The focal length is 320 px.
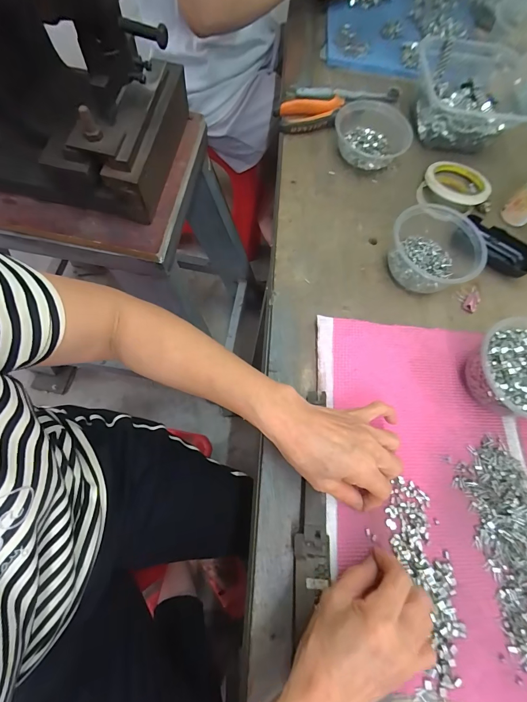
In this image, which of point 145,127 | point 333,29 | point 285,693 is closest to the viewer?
point 285,693

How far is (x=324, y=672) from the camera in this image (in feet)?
0.750

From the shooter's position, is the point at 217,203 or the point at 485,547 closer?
the point at 485,547

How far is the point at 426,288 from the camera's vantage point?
1.403 ft

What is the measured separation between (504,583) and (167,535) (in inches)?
17.12

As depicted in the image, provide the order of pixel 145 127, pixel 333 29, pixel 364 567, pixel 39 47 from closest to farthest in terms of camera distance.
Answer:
pixel 364 567, pixel 39 47, pixel 145 127, pixel 333 29

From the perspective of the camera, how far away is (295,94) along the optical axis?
54.4 cm

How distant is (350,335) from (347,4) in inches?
27.20

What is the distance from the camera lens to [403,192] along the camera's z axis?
0.504 meters

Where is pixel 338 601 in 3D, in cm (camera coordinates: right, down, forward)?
(6.0, 20.2, 26.0)

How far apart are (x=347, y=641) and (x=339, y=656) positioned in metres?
0.011

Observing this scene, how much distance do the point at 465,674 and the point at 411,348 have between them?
31.5 cm

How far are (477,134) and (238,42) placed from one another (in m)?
0.514

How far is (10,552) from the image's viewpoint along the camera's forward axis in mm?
230

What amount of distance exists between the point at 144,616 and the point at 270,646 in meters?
0.260

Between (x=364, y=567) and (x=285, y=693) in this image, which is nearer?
(x=285, y=693)

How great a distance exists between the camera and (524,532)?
0.334 m

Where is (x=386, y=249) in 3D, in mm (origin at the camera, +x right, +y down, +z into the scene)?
(172, -143, 451)

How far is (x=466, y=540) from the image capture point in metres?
0.330

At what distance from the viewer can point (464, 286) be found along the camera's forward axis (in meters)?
0.442

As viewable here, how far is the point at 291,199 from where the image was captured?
1.539 ft

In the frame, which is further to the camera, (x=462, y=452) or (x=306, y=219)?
(x=306, y=219)

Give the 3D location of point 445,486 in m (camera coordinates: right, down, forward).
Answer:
(0.196, 0.147, 0.347)
